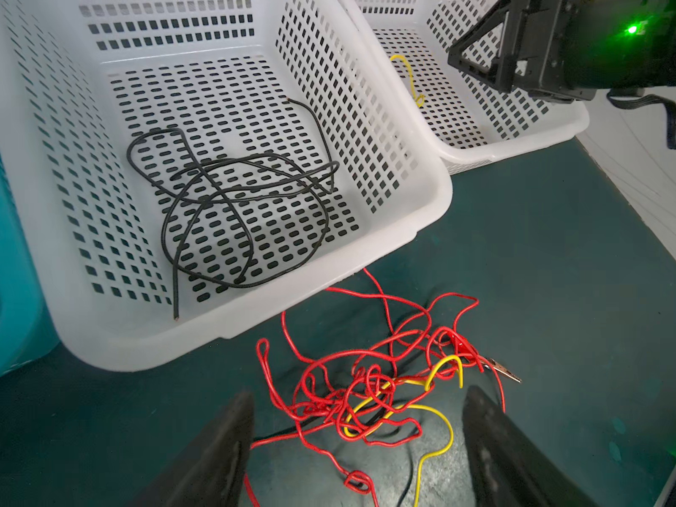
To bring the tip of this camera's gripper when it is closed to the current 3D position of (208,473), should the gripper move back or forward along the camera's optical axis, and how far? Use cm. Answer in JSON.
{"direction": "back", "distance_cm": 2.6}

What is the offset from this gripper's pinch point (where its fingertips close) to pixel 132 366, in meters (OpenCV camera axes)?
(-0.104, 0.003, 0.050)

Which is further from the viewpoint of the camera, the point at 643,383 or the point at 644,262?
the point at 644,262

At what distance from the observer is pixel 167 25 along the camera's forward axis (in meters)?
0.311

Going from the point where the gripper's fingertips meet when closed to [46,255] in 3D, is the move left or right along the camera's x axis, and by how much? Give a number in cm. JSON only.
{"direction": "left", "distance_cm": 15.1}

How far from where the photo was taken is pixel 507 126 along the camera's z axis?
39.1 cm

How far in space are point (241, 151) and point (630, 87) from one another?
0.326 m

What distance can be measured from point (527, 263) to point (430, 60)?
13.12 inches

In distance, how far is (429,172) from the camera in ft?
0.775

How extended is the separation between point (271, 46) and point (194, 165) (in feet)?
0.623

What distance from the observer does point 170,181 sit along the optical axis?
0.283m

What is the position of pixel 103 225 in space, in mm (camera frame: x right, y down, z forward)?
(-155, -18, 201)

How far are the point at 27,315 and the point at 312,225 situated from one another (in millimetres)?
203

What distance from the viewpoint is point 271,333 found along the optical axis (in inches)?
10.32

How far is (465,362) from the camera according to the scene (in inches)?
11.44

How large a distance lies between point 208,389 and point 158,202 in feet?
0.531

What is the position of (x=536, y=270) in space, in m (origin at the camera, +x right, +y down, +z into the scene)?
(0.259, 0.021, 0.353)

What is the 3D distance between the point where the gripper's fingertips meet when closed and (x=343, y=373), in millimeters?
176

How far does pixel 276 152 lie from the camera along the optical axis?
0.321 meters

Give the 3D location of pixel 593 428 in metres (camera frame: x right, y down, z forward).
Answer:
(0.279, 0.178, 0.296)

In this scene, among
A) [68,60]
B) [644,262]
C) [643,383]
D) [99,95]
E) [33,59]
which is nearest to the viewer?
[33,59]

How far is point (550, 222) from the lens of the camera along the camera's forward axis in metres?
0.388

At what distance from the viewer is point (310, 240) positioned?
0.294 metres

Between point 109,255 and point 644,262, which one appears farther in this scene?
point 644,262

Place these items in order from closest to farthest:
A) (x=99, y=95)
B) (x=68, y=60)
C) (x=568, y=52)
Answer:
(x=568, y=52)
(x=68, y=60)
(x=99, y=95)

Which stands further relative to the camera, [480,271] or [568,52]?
[480,271]

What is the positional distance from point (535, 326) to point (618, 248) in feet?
0.738
